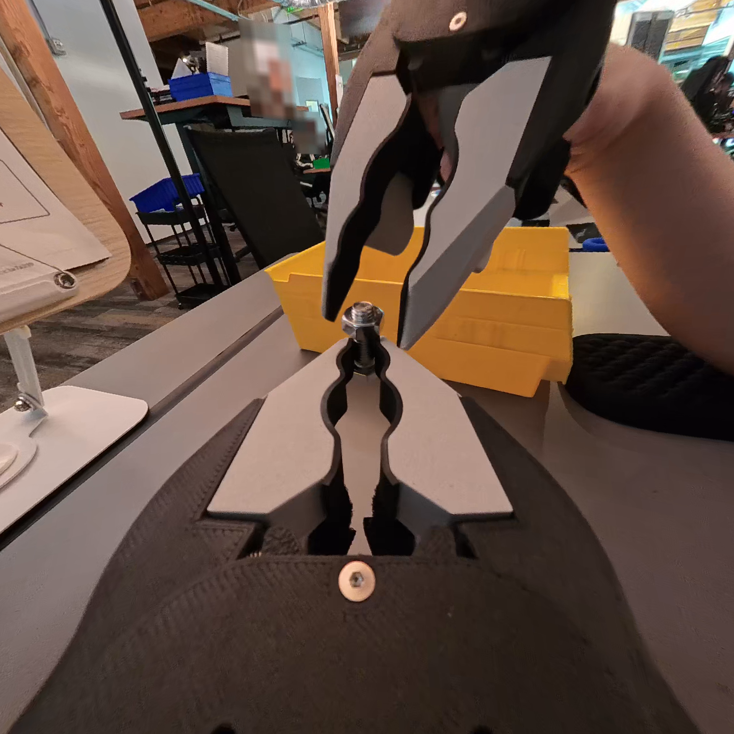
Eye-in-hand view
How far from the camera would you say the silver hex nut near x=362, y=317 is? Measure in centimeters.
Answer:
Relative to the camera, the silver hex nut near x=362, y=317 sits at a depth of 12.3 centimeters.
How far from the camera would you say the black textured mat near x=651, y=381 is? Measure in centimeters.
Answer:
Relative to the camera, the black textured mat near x=651, y=381 sits at a depth of 25.9 centimeters.
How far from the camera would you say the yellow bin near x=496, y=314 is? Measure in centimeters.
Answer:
Relative to the camera, the yellow bin near x=496, y=314 sits at a depth of 23.9 centimeters.
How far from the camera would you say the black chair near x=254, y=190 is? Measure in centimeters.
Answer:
Relative to the camera, the black chair near x=254, y=190 sits at a depth of 88.9 centimeters.
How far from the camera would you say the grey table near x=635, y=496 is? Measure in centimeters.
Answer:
Relative to the camera, the grey table near x=635, y=496 sits at a depth of 19.9 centimeters.
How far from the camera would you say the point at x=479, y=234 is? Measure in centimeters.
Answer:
Relative to the camera, the point at x=479, y=234 sits at a depth of 10.5 centimeters.
